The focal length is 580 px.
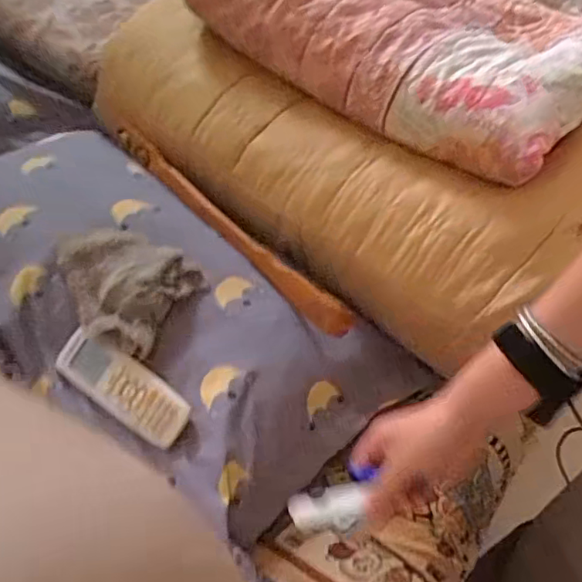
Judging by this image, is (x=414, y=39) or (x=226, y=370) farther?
(x=414, y=39)

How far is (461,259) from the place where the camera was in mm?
611

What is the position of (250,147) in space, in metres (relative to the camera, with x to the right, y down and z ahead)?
(-0.051, -0.179, 0.720)

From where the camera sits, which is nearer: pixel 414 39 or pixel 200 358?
pixel 200 358

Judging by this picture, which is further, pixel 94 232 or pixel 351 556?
pixel 94 232

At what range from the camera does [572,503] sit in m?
0.678

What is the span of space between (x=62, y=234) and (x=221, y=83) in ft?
0.988

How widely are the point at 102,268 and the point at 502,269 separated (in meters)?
0.419

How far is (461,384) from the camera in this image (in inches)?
17.20

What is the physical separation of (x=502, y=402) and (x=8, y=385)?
1.536 ft

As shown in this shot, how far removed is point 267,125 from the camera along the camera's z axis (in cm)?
72.6

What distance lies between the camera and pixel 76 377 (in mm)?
589

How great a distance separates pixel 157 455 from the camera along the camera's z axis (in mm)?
538

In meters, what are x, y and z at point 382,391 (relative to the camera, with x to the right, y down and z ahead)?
(0.108, 0.119, 0.679)

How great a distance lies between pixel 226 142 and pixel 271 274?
198mm

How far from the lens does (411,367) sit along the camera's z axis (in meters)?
0.686

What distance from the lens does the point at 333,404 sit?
62.8cm

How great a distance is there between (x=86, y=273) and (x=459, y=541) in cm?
49.5

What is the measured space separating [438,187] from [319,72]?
211mm

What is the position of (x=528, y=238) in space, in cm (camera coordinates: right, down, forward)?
(25.6, -5.6, 62.1)

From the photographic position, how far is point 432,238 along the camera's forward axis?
2.052ft
